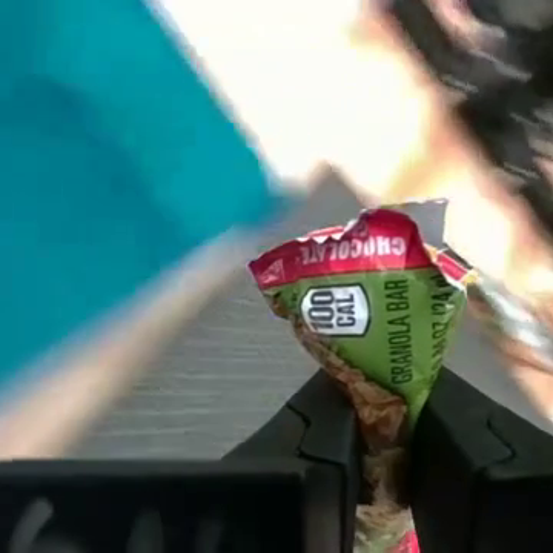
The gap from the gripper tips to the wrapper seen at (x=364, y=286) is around 4 cm.
